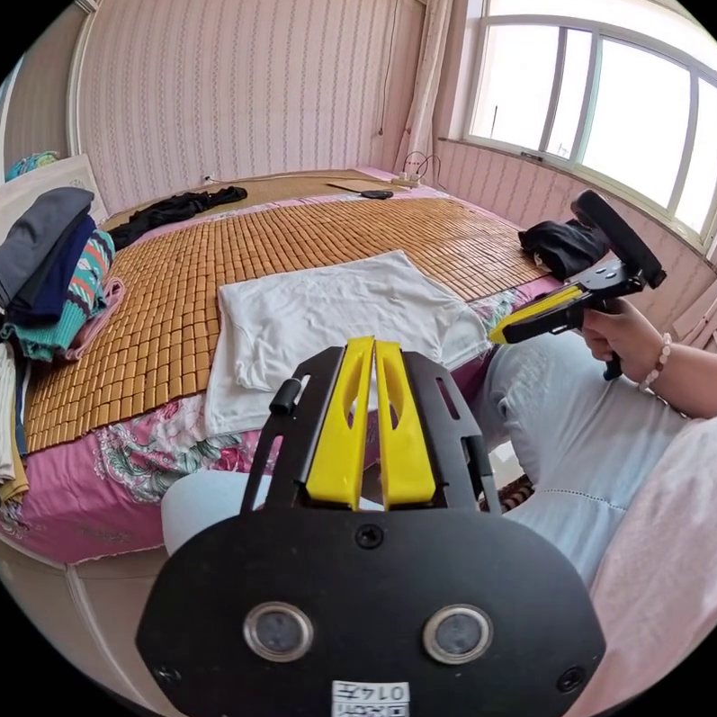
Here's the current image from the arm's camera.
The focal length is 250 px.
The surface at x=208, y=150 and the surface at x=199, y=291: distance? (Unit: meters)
~1.81 meters
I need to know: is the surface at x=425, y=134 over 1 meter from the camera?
yes
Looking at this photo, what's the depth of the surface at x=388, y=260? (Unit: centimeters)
That's 60 centimeters.
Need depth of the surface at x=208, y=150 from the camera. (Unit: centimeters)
It's about 133 centimeters away.
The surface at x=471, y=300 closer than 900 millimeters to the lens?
yes
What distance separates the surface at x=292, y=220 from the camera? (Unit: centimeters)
Close to 83 centimeters.
